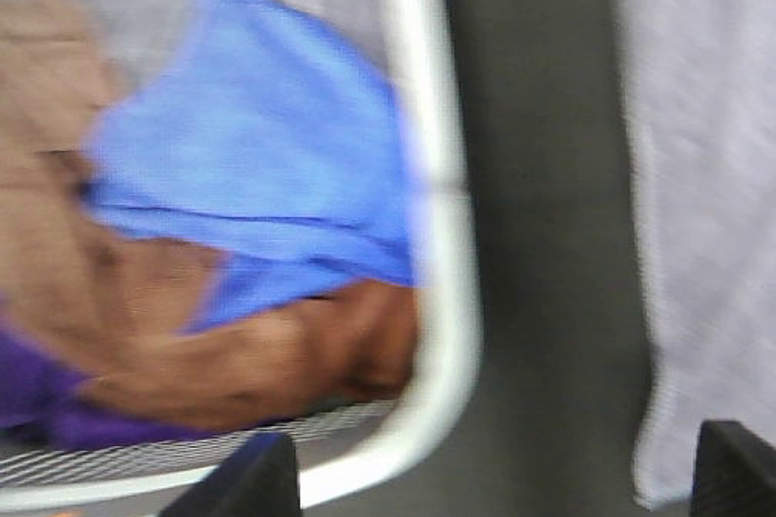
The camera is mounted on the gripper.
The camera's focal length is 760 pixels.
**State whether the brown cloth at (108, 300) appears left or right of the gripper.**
Going by the photo, left.

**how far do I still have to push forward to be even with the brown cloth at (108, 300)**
23.1 centimeters or so.

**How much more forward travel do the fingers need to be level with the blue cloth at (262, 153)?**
26.5 centimeters forward.

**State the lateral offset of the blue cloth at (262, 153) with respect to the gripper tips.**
10.5 centimeters to the left, more or less.

